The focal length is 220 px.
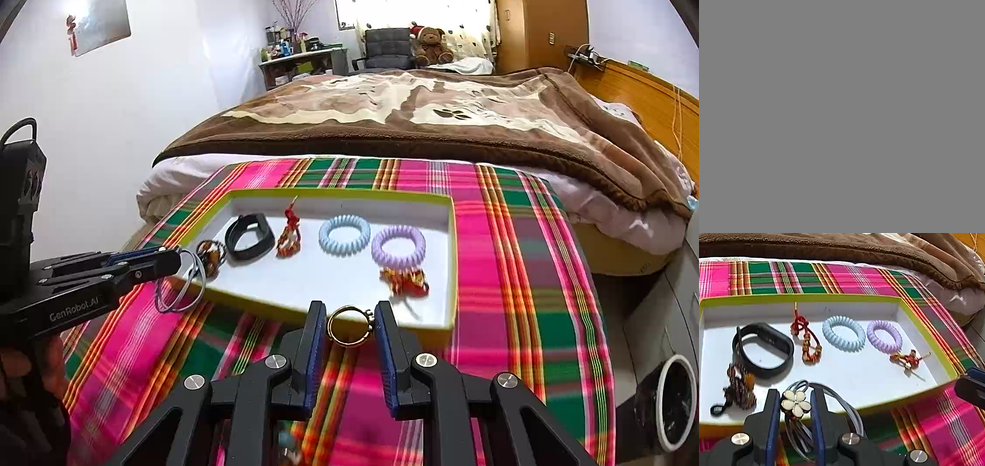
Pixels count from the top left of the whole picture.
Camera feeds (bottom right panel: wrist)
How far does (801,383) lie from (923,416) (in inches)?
6.30

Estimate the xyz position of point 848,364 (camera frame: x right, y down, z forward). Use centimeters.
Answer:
(0.7, 1.7, 24.7)

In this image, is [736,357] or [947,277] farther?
[947,277]

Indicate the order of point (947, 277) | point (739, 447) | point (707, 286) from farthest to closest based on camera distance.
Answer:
point (947, 277)
point (707, 286)
point (739, 447)

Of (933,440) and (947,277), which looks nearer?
(933,440)

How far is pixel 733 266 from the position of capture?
1.027 feet

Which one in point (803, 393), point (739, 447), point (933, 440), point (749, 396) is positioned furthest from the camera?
point (933, 440)

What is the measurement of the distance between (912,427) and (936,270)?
607 mm

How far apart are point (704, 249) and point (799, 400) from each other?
45.0 centimetres

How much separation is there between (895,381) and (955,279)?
68.7 centimetres

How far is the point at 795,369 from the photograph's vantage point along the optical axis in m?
0.221

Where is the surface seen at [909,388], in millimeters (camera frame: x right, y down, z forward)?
(79, 45, 252)

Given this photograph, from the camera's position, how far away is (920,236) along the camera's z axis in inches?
38.71

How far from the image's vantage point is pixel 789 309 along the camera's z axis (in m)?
0.261

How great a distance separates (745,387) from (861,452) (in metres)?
0.126

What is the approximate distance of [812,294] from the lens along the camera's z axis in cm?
26.5

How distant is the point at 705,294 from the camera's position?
256 mm

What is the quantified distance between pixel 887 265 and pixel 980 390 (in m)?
0.499

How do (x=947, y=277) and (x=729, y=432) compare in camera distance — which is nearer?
(x=729, y=432)

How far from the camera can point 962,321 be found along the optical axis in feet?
2.916

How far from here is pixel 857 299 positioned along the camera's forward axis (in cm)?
29.6

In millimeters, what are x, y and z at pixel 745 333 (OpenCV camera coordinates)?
(-100, -17, 219)

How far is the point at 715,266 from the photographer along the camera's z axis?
0.300 m
